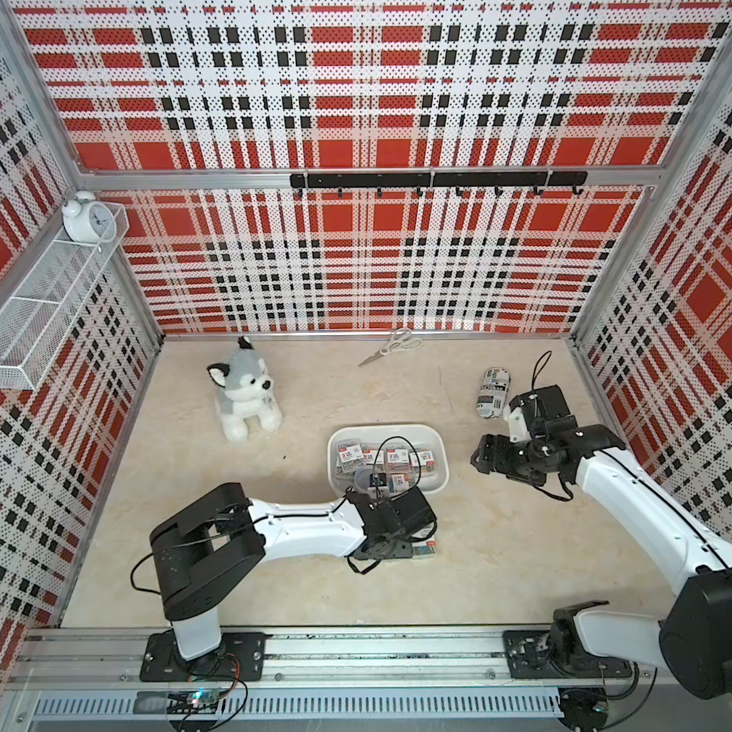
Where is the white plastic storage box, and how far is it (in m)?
(411, 457), 0.969 m
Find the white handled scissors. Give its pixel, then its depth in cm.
(401, 338), 122.6 cm
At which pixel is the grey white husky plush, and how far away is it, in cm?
(244, 396), 91.7 cm
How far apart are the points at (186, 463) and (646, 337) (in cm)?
107.7
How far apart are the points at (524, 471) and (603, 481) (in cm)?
18.8
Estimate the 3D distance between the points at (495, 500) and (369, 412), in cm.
34.2
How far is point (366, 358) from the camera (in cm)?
117.8
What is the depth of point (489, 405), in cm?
105.7
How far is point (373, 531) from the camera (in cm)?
60.3
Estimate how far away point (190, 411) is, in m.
1.077
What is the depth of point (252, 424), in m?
1.041
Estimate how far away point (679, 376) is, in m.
0.910
